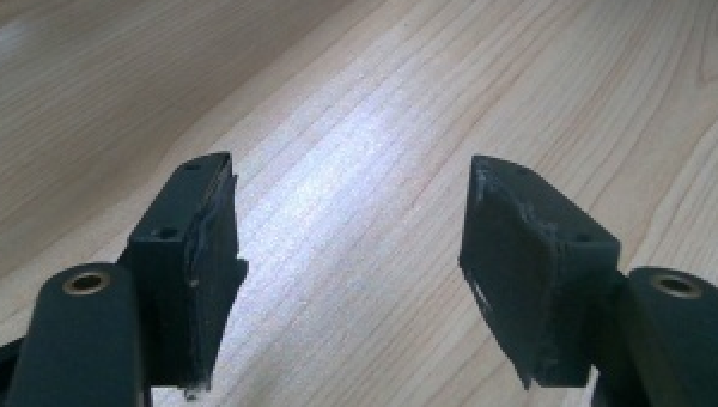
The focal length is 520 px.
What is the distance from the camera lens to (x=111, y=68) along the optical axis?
18.2 cm

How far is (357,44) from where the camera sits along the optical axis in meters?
0.20

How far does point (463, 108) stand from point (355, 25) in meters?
0.06

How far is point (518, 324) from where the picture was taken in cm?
9.0

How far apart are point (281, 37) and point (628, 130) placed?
5.36 inches

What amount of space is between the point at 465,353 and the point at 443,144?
7.3 cm

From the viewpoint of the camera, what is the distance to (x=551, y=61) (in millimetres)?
215

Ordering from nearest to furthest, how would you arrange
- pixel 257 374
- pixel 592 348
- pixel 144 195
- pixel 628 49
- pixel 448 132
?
pixel 592 348
pixel 257 374
pixel 144 195
pixel 448 132
pixel 628 49

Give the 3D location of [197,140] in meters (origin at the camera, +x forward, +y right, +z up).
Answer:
(0.173, -0.055, 0.022)

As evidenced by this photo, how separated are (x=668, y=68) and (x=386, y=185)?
136 millimetres

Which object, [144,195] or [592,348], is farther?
[144,195]

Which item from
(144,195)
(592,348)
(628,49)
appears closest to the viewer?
(592,348)

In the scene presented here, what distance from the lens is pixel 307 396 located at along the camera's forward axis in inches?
5.45

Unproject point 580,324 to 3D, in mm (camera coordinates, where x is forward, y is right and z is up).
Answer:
(81, 33, -18)

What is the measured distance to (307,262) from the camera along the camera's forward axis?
15.7cm

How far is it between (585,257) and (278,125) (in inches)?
4.90

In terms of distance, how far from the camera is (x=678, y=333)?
0.06 metres

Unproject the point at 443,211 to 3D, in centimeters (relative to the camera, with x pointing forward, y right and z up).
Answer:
(17.3, 2.7, -0.3)

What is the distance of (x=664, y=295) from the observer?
0.235ft

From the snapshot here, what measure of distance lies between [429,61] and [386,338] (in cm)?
11.2

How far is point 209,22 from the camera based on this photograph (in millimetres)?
200

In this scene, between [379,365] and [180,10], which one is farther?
[180,10]
